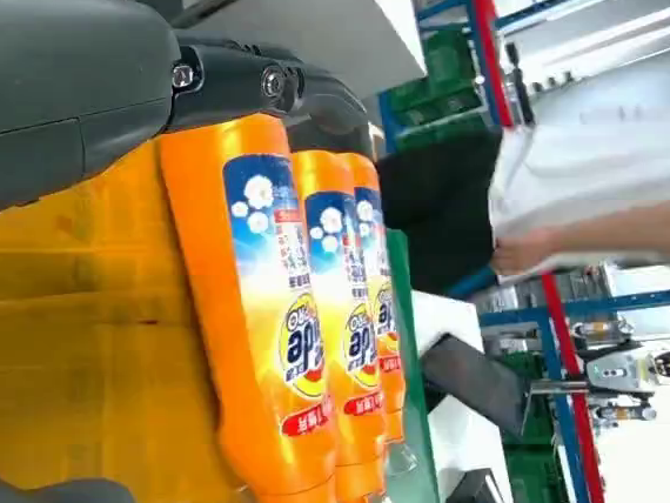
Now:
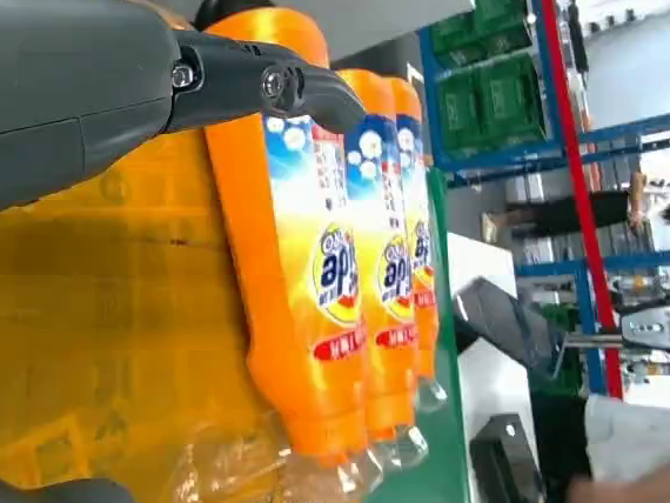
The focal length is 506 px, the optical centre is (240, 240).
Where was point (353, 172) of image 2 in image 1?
[315, 246]
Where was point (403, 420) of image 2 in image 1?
[374, 488]
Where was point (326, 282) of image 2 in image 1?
[292, 358]
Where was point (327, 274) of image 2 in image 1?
[293, 350]
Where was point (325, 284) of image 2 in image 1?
[291, 360]
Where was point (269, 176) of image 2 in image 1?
[236, 258]
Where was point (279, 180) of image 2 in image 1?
[244, 262]
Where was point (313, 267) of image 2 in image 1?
[279, 344]
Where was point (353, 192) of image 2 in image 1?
[316, 265]
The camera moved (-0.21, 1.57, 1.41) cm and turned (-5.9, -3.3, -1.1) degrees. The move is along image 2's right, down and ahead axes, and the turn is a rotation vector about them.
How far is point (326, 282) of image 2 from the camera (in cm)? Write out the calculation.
Same point in image 1: (292, 358)
Lens distortion: small
With the camera's turn undone = (292, 358) rotated by (5.9, 3.3, 1.1) degrees = (319, 306)
Disparity in y = 306 - 282 = 24 px
Pixels from centre = 306 - 240 = 66 px
Depth = (focal length · move down - pixels from centre · move ahead) / disparity = (506 · 1.57 - 66 · 1.41) / 24 = (794.42 - 93.06) / 24 = 701.36 / 24 = 29.2 cm
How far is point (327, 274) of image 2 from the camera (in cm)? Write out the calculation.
Same point in image 1: (293, 350)
Lens distortion: small
With the camera's turn undone = (293, 350) rotated by (5.9, 3.3, 1.1) degrees = (320, 298)
Disparity in y = 298 - 274 = 24 px
Pixels from centre = 298 - 240 = 58 px
Depth = (focal length · move down - pixels from centre · move ahead) / disparity = (506 · 1.57 - 58 · 1.41) / 24 = (794.42 - 81.78) / 24 = 712.64 / 24 = 29.7 cm
